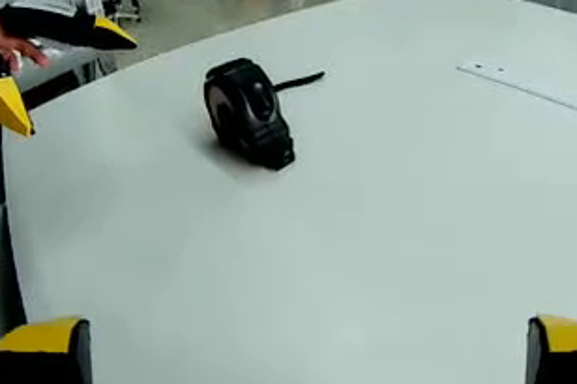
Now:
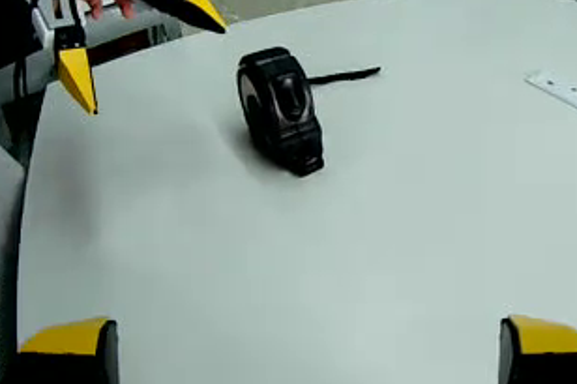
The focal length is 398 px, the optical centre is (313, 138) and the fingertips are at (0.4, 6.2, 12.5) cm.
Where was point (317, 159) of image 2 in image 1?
[289, 153]
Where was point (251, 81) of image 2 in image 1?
[222, 90]
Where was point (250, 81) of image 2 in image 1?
[220, 90]
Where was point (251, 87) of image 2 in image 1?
[223, 95]
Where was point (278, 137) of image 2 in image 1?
[253, 137]
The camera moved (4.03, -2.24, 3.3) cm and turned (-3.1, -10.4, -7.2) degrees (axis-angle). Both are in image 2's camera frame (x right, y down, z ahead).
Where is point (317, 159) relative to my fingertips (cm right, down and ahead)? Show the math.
In image 1: (289, 153)
Lens distortion: small
Without the rotation = (289, 153) rotated by (3.1, 10.4, 7.2) degrees = (361, 133)
Shift in x = 361 - 317 = 44 px
Pixels from centre = 361 - 313 = 48 px
Depth = (focal length * move right - pixels from centre * move ahead) / shift = (398 * 4.03 - 48 * 3.3) / 44 = (1603.94 - 158.4) / 44 = 1445.54 / 44 = 32.9 cm
Right of the camera = (x - centre x) * depth / focal length = (317 - 313) * 32.9 / 398 = 0.3 cm
Down from the camera = (y - centre y) * depth / focal length = (159 - 138) * 32.9 / 398 = 1.7 cm
Offset = (right, down, depth) - fingertips = (0.3, 1.7, 32.9) - (0.4, 6.2, 12.5) = (-0.1, -4.5, 20.4) cm
Is that point where the fingertips would close? no
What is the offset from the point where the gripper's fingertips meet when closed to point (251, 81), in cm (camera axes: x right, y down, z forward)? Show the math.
In image 1: (222, 90)
Lens distortion: small
Without the rotation = (222, 90) rotated by (3.1, 10.4, 7.2) degrees = (303, 63)
Shift in x = 303 - 251 = 52 px
Pixels from centre = 303 - 313 = -10 px
Depth = (focal length * move right - pixels from centre * move ahead) / shift = (398 * 4.03 - (-10) * 3.3) / 52 = (1603.94 - (-33)) / 52 = 1636.94 / 52 = 31.5 cm
Right of the camera = (x - centre x) * depth / focal length = (251 - 313) * 31.5 / 398 = -4.9 cm
Down from the camera = (y - centre y) * depth / focal length = (81 - 138) * 31.5 / 398 = -4.5 cm
Offset = (right, down, depth) - fingertips = (-4.9, -4.5, 31.5) - (0.4, 6.2, 12.5) = (-5.3, -10.7, 19.0) cm
Is that point where the fingertips would close? no
